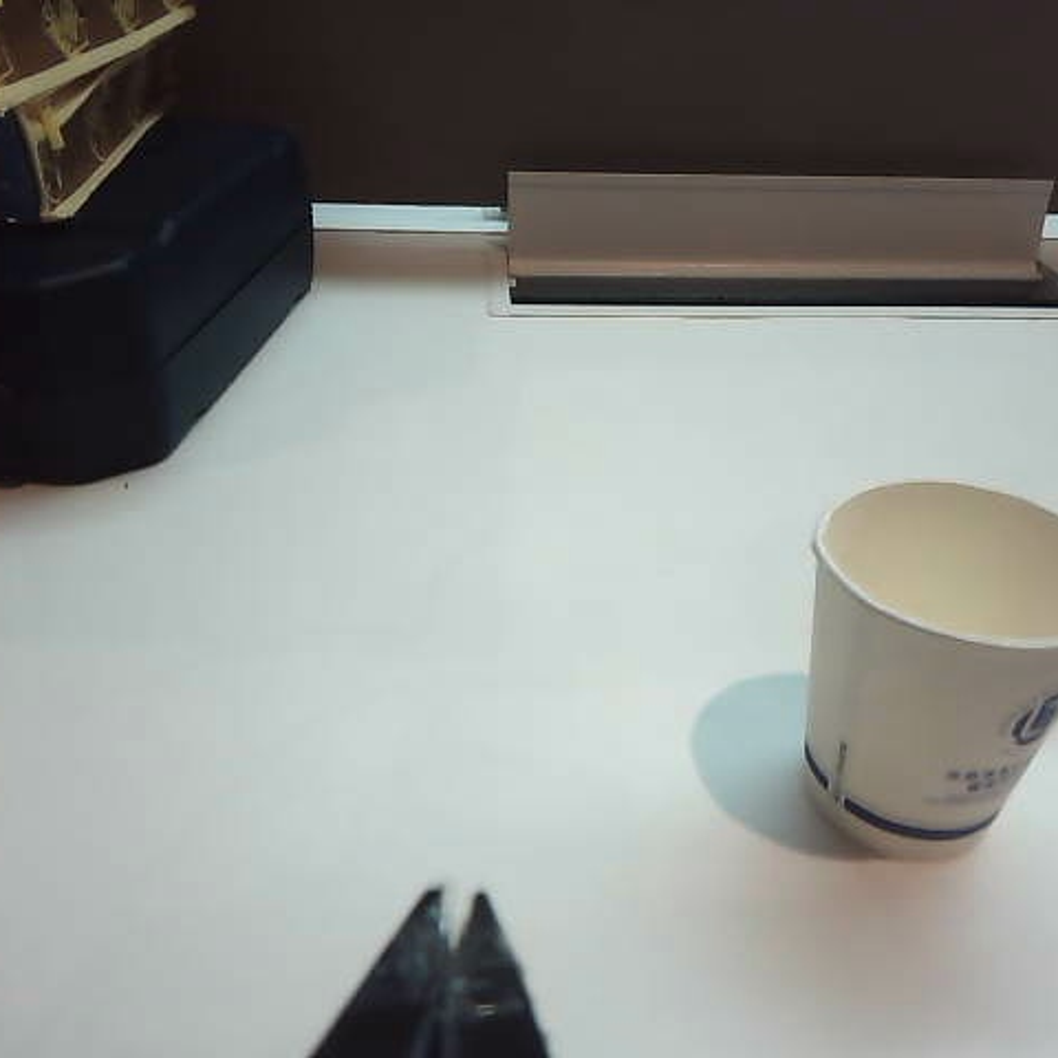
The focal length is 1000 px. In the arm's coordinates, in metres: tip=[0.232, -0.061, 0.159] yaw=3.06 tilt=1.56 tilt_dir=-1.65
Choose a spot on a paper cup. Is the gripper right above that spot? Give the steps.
Paper cup: pixel (966, 607)
Spot straight below the gripper: below the image
Error right in the image ≈ 0.125 m
Error up in the image ≈ 0.176 m
Image right, in the arm's axes = (cos(yaw), sin(yaw)) = (cos(3.06), sin(3.06)) = (-0.997, 0.082)
Image up, in the arm's axes = (-sin(yaw), cos(yaw)) = (-0.082, -0.997)
Move = error right · image right + error up · image up = 0.125 · (-0.997, 0.082) + 0.176 · (-0.082, -0.997) = (-0.139, -0.165) m
Goal = tip + move = (0.232, -0.061) + (-0.139, -0.165) = (0.093, -0.226) m
Distance to move = √((-0.139)² + (-0.165)²) = 0.216 m
Lined up (within 0.02 m)? 0.216 ≥ 0.02, so no
